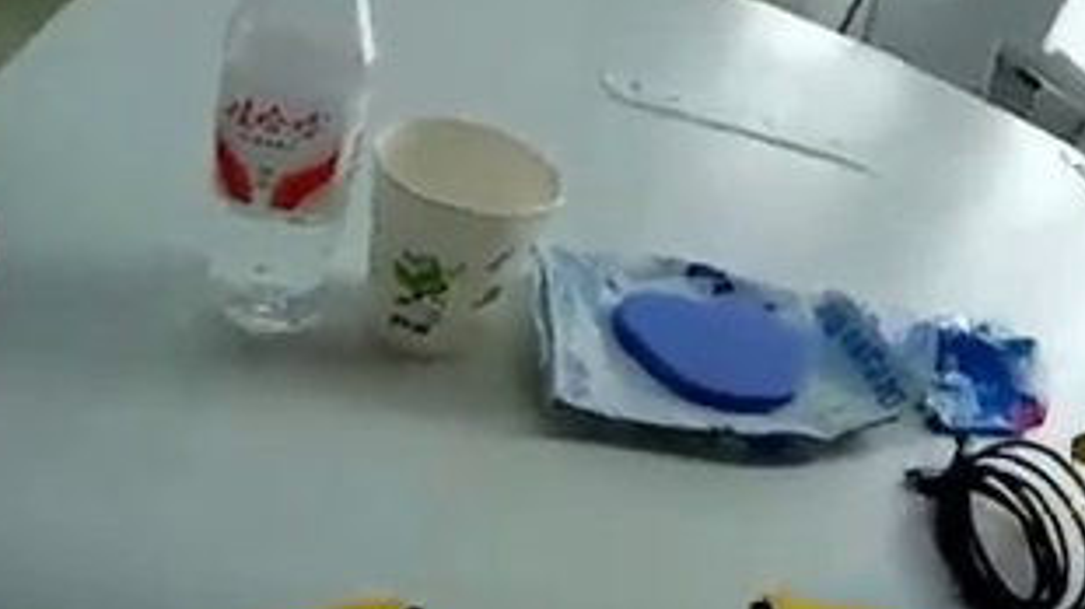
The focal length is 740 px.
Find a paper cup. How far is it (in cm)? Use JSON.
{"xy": [460, 225], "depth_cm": 25.6}
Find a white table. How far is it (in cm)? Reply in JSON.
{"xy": [78, 537], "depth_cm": 18.3}
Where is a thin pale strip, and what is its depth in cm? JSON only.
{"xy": [743, 117], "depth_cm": 68.5}
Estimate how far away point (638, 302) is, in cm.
36.8
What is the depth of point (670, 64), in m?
0.727
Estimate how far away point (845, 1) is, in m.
3.739
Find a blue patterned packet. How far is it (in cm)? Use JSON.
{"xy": [978, 369], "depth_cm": 44.7}
